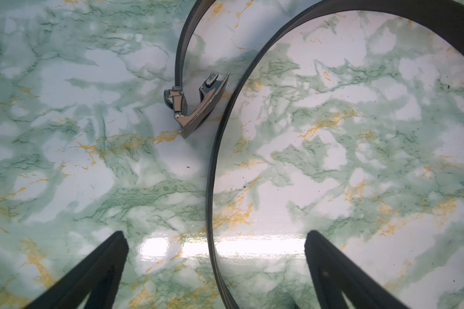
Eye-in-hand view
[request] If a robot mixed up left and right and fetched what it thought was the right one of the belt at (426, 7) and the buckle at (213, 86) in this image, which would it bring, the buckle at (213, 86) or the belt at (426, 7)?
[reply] the buckle
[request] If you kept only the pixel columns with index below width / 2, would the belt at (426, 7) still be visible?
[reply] no
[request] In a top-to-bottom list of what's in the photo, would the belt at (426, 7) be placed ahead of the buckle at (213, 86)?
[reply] yes
